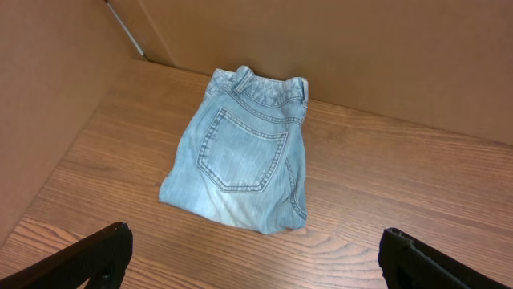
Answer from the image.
Width-wise, the shorts comes in at 20.6 centimeters.
The range from the camera to the waistband is 49.4 centimeters.
Along the camera's viewing axis, the shorts is 40.6 centimeters out.
